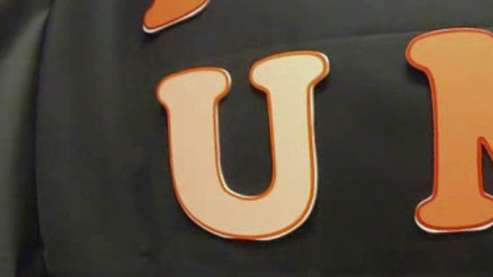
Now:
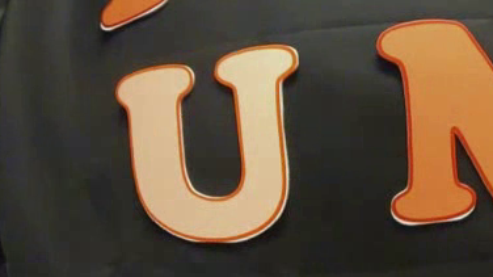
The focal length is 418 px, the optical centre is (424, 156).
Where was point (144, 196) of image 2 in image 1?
[180, 192]
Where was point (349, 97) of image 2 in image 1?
[378, 105]
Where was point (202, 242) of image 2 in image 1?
[233, 238]
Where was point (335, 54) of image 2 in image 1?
[365, 61]
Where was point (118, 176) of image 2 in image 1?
[157, 173]
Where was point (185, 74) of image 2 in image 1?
[221, 77]
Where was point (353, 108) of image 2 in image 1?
[382, 115]
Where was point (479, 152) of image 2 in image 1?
out of view
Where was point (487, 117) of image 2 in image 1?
out of view
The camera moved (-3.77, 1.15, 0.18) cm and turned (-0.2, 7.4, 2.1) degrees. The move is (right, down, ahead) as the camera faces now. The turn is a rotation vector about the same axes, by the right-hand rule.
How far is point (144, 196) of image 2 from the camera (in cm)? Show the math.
In image 1: (180, 192)
Lens distortion: too large to triangulate
Estimated depth ≈ 52.6 cm
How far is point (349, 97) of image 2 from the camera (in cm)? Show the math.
In image 1: (378, 105)
Lens distortion: too large to triangulate
Estimated depth ≈ 57.0 cm
